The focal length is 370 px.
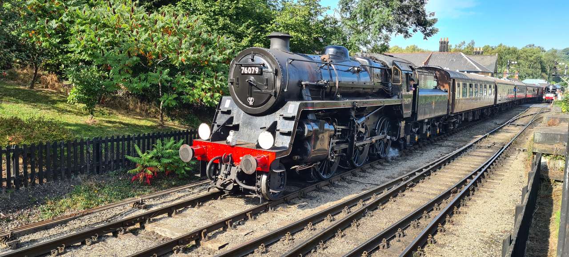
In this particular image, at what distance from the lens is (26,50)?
1047 cm

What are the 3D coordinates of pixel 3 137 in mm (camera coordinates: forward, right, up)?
(7805, -5886, -186)

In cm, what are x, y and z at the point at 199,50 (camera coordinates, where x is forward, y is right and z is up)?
(1079, -246, 225)

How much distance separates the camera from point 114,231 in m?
5.87

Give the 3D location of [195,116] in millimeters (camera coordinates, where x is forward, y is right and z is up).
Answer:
(14453, -3438, 465)

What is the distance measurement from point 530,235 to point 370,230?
3105 mm

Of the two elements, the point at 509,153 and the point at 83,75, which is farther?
the point at 509,153

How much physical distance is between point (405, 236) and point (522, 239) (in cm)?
167

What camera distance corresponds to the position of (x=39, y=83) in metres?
14.3

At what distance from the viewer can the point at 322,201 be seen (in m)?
7.88

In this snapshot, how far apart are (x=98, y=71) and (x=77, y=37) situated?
1.00m

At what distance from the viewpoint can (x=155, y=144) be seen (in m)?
9.58

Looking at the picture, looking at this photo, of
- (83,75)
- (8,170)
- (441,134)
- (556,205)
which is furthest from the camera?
(441,134)

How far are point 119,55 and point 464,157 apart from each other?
1137cm

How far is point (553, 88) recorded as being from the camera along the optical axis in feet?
173

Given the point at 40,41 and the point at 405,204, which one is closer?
the point at 405,204

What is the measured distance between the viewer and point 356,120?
32.2 feet

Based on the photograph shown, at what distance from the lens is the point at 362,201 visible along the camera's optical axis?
25.6 ft

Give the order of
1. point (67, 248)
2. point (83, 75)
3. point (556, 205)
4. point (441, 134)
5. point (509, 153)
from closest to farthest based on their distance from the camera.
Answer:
point (67, 248) → point (556, 205) → point (83, 75) → point (509, 153) → point (441, 134)

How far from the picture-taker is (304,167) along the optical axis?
8.23 m

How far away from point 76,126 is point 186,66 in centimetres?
348

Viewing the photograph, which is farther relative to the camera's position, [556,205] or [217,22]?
[217,22]

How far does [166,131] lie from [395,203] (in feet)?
24.3
